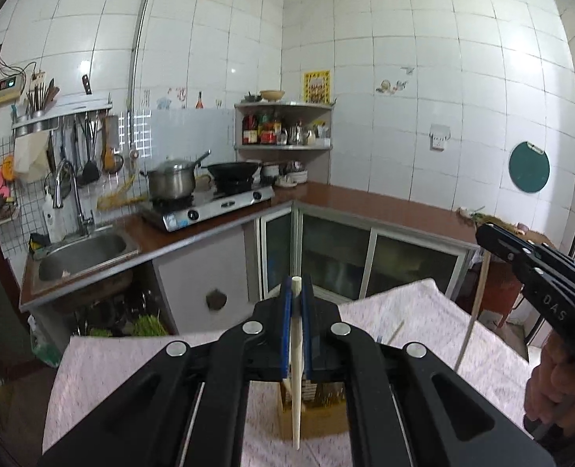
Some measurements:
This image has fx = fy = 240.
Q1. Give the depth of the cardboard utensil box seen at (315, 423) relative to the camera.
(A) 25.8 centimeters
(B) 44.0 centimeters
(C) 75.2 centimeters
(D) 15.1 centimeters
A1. (A)

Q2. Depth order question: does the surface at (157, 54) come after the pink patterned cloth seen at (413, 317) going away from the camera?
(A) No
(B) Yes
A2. (B)

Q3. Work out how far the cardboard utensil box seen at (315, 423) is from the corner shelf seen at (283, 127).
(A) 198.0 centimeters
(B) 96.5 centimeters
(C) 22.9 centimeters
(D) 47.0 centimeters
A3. (A)

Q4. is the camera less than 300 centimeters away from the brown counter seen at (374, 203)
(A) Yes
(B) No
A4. (A)

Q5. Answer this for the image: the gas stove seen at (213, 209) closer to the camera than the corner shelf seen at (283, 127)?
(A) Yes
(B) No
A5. (A)

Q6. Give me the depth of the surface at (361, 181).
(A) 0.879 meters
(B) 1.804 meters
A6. (B)

